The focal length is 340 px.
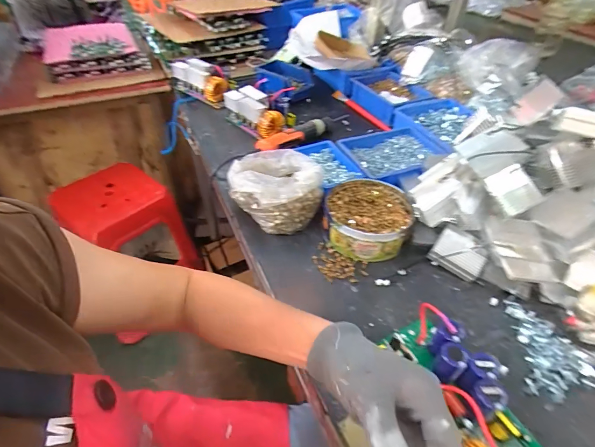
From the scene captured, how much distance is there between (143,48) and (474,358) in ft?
4.845

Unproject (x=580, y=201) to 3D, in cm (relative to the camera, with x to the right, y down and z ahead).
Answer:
(43.8, -3.4, 53.0)

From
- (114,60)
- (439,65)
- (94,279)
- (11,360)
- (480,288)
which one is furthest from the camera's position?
(114,60)

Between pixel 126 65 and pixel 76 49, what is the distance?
0.533 ft

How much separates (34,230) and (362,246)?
16.39 inches

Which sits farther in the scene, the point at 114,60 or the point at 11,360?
the point at 114,60

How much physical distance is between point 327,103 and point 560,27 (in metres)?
1.110

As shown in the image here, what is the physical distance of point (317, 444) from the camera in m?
0.480

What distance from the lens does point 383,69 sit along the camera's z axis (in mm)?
993

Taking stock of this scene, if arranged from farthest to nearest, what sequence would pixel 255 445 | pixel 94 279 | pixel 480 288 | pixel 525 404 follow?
1. pixel 480 288
2. pixel 255 445
3. pixel 525 404
4. pixel 94 279

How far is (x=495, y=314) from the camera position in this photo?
19.48 inches

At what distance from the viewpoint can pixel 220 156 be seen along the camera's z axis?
779mm

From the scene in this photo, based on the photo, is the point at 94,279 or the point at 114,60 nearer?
the point at 94,279

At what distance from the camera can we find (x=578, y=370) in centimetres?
42.8

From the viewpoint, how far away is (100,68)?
1.156 m

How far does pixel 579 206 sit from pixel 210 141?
29.11 inches

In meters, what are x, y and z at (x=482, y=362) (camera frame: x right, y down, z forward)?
(0.207, 0.155, 0.381)

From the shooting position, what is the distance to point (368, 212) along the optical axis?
609 millimetres

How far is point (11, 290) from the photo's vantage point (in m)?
0.226

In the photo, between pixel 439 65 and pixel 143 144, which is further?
pixel 143 144

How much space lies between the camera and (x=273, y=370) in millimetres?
1167

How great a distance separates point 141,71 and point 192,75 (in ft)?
1.134

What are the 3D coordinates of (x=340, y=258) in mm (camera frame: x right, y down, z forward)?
(71, 57, 558)
